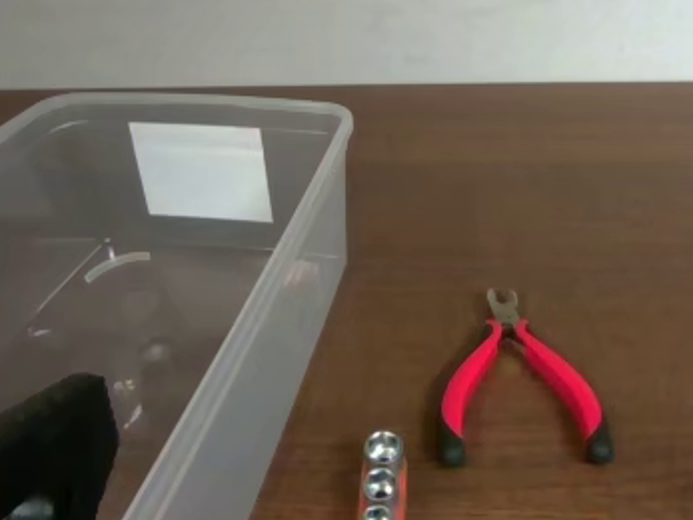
Moving straight along its axis, the tool tip reaches the level of the container at [114, 247] after 28.1cm.
Seen from the wrist camera, the pliers at [506, 327] is offset from the fingertips by 4.1cm right.
To reach the container at [114, 247], the hand has to go left.
The approach-axis offset between the TCP and the pliers at [506, 327] is 19.4cm.
